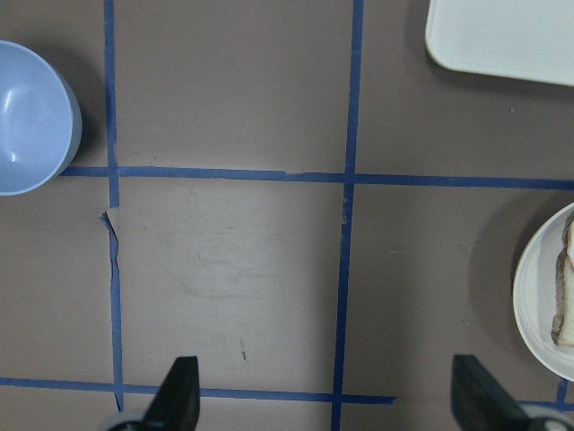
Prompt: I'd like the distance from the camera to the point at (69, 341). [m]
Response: From the viewpoint of this photo, the point at (69, 341) is 0.455m away.

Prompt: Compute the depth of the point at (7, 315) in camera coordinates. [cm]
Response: The distance between the lens and the point at (7, 315) is 45.3cm.

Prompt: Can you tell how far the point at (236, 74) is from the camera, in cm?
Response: The point at (236, 74) sits 41.1cm from the camera.

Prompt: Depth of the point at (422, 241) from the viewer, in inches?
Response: The camera sees the point at (422, 241) at a depth of 16.9in.

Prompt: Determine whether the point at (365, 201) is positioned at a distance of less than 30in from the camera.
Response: Yes.

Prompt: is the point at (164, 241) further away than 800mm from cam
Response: No.

